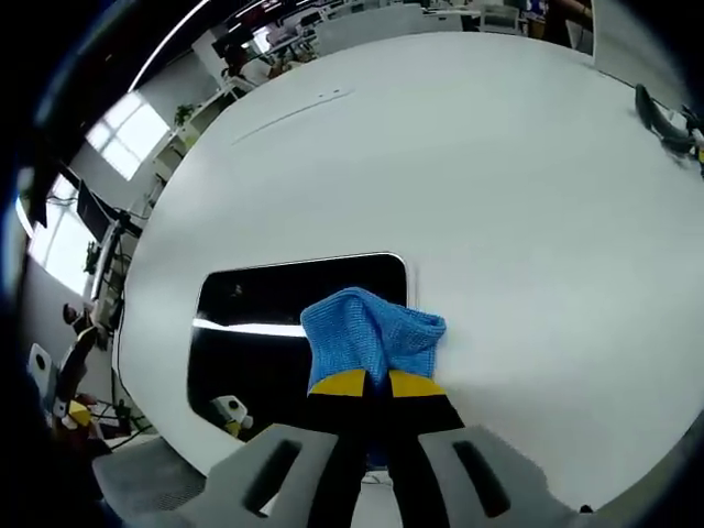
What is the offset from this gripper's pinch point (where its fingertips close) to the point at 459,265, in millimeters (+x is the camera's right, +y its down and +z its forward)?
(53, -57, 20)

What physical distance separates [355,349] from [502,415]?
3.98 inches

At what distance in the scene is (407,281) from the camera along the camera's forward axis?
0.148 m

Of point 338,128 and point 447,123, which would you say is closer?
point 447,123

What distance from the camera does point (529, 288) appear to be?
4.93 inches

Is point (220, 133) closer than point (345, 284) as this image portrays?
No

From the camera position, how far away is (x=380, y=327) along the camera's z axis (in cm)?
11.0

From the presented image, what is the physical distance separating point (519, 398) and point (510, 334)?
0.043 metres

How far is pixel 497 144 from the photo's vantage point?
0.180m

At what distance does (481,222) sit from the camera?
154 mm

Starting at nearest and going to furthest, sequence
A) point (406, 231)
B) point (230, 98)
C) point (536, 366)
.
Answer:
point (536, 366)
point (406, 231)
point (230, 98)

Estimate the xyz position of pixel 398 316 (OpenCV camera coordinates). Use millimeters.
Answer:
(17, 23, 108)

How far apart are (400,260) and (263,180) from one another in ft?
0.711

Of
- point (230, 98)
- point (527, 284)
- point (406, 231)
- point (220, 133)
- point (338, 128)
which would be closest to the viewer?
point (527, 284)

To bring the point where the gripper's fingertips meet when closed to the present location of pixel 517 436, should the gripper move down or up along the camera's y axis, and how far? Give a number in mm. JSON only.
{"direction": "down", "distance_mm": 49}

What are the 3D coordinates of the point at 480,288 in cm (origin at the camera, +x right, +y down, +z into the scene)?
(7.5, 1.3, 13.7)

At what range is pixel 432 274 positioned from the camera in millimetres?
150

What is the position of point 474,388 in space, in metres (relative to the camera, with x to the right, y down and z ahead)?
(0.066, 0.072, 0.114)

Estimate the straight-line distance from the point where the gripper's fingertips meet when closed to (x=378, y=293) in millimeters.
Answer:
45

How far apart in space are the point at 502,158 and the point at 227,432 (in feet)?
1.164

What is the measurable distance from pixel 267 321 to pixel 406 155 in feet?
0.642

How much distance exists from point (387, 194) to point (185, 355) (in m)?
0.278

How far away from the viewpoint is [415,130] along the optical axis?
0.219m

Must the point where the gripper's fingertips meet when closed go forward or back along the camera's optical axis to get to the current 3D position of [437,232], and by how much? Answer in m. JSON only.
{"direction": "forward", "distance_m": 0.034}

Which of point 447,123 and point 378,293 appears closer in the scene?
point 378,293

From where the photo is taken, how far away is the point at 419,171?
19.1 centimetres

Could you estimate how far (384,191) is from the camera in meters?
0.192
